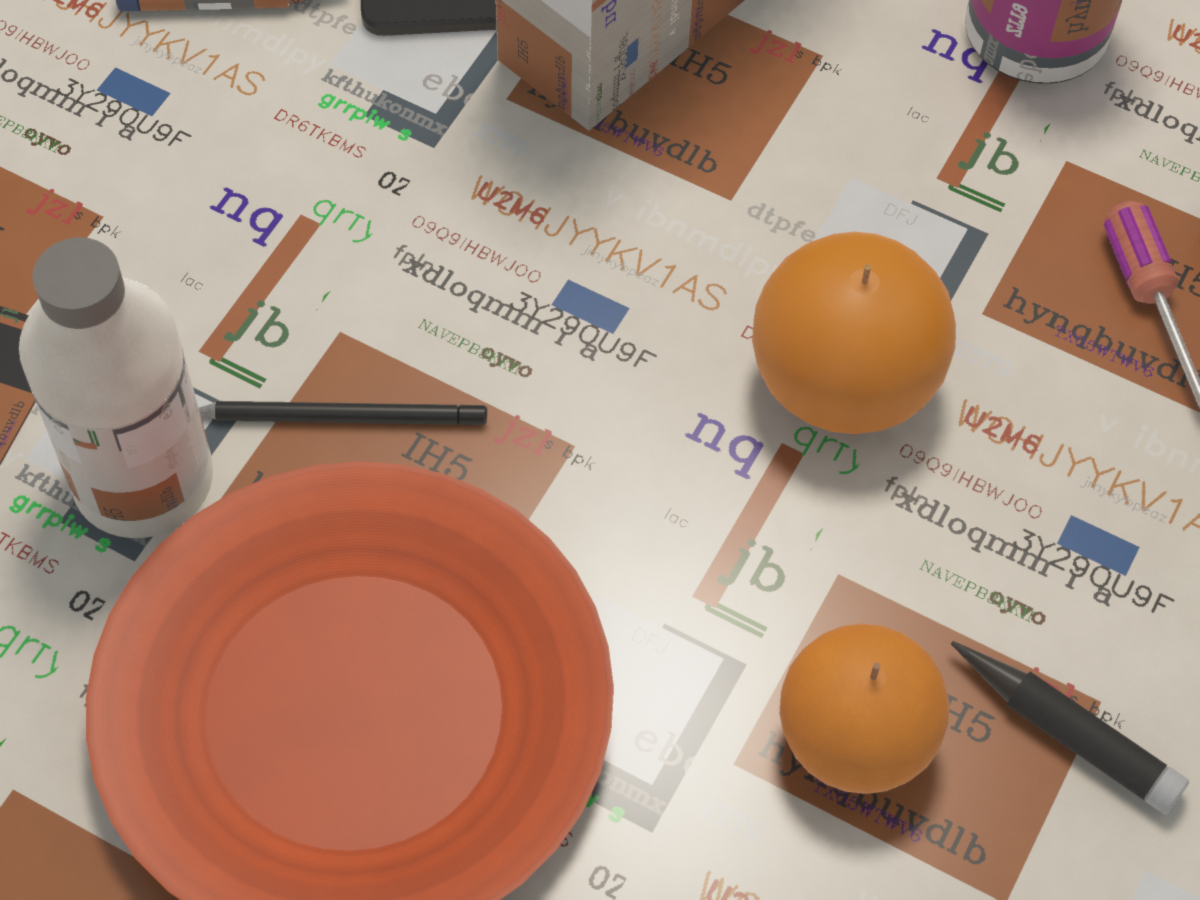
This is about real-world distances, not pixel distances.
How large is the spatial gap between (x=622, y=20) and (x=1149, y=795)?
1.267 feet

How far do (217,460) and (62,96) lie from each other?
20.3 cm

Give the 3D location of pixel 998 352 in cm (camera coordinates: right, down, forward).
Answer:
(16.8, -4.1, 96.4)

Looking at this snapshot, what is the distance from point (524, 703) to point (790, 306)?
0.610ft

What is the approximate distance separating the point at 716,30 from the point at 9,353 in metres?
0.348

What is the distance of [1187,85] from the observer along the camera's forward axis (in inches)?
40.75

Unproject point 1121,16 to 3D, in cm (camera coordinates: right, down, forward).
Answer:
(24.1, -20.0, 105.4)

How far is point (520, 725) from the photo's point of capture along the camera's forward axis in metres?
0.870

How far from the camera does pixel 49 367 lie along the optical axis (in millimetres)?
819

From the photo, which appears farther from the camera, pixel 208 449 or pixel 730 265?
pixel 730 265

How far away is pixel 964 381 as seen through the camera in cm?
95.6

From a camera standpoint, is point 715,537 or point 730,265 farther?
point 730,265

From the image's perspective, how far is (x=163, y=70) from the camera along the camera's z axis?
102.9 centimetres

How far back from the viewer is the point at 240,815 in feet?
2.797

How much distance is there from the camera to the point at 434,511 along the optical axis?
90.5cm

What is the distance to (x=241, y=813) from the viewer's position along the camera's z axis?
2.800ft
